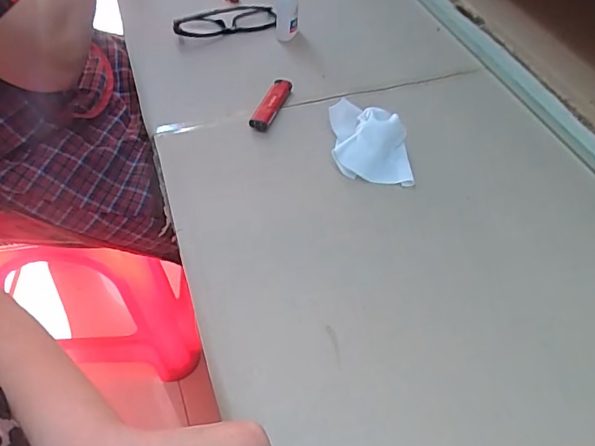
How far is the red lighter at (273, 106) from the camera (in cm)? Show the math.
Endpoints: (287, 79), (255, 130)
True size ≈ 5.9 cm
Size in pixels = √((287 − 255)² + (130 − 79)²) = 60 px
Focal length ≈ 500 px
Distance = focal length × true size ÷ size in pixels = 500 × 5.9 ÷ 60 = 49.2 cm
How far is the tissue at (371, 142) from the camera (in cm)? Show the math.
Endpoints: (372, 107), (372, 183)
True size ≈ 6.8 cm
Size in pixels = 183 − 107 = 76 px
Distance = focal length × true size ÷ size in pixels = 500 × 6.8 ÷ 76 = 44.7 cm
